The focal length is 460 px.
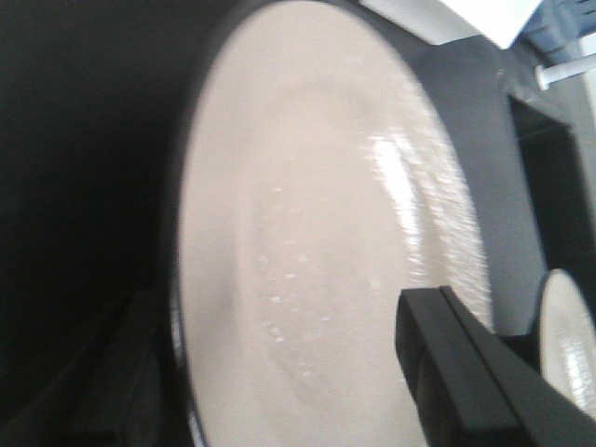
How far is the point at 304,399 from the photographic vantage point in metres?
0.164

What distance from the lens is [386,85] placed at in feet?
0.740

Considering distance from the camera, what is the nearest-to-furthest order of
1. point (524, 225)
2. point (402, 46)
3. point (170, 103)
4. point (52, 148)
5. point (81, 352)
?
point (81, 352) → point (52, 148) → point (170, 103) → point (402, 46) → point (524, 225)

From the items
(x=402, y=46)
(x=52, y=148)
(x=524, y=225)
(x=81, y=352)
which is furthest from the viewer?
(x=524, y=225)

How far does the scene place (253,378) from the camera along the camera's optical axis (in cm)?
13.8

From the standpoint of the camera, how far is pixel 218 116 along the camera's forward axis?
0.140m

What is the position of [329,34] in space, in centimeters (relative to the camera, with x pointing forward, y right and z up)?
(19.2, 1.8, 7.0)

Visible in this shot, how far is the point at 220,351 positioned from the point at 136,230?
0.052m

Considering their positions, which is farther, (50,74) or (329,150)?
(329,150)

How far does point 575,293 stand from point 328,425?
1.128ft

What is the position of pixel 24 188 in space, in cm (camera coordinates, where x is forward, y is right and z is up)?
(12.2, -6.9, 0.4)

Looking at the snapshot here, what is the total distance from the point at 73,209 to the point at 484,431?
0.115 metres

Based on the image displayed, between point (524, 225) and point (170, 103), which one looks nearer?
point (170, 103)

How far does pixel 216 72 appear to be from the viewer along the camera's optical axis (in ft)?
0.457

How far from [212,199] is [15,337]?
63 millimetres

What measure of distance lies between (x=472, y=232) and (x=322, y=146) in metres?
0.117

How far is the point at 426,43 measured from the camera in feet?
1.355

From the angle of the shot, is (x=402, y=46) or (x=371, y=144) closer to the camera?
(x=371, y=144)

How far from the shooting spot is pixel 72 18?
0.464ft

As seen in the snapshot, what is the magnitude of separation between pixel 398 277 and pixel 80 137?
0.521ft

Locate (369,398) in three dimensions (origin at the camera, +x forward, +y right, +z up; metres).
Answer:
(0.192, 0.034, -0.081)

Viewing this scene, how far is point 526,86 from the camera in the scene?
0.707m

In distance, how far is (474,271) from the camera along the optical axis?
0.256 meters
